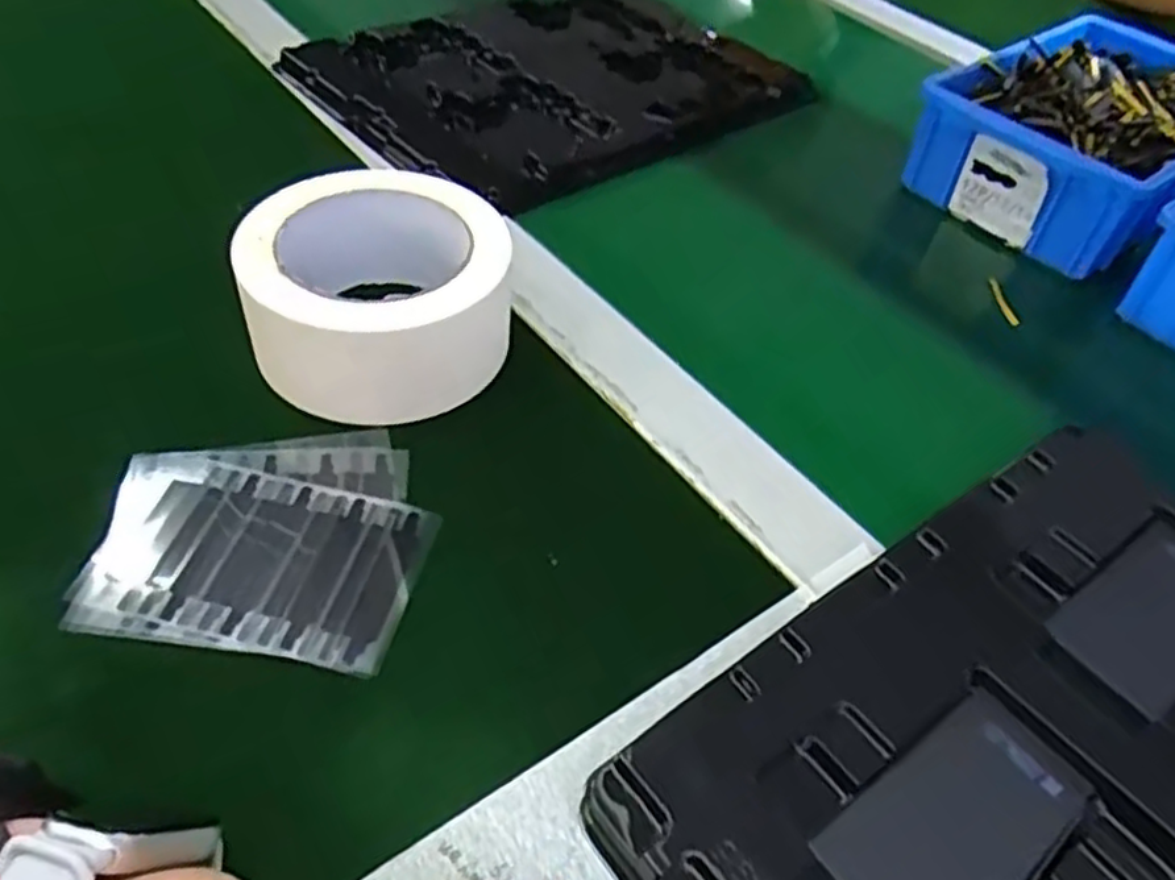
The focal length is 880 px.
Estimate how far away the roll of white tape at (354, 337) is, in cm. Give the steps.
Edges: (237, 292), (512, 294)
Physical size ≈ 12.0 cm
Apparent size = √((512 − 237)² + (294 − 292)²) = 275 px
Distance from the camera = focal length × physical size ÷ apparent size = 880 × 12.0 ÷ 275 = 38.4 cm
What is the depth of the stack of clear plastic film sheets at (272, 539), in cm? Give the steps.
Edges: (91, 555), (428, 555)
Physical size ≈ 12.6 cm
Apparent size = 428 − 91 = 337 px
Distance from the camera = focal length × physical size ÷ apparent size = 880 × 12.6 ÷ 337 = 32.9 cm
